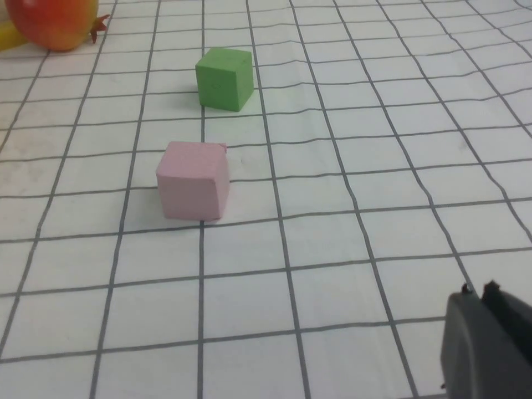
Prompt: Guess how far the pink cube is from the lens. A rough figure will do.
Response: 29 centimeters

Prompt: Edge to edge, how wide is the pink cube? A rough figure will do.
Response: 4 centimeters

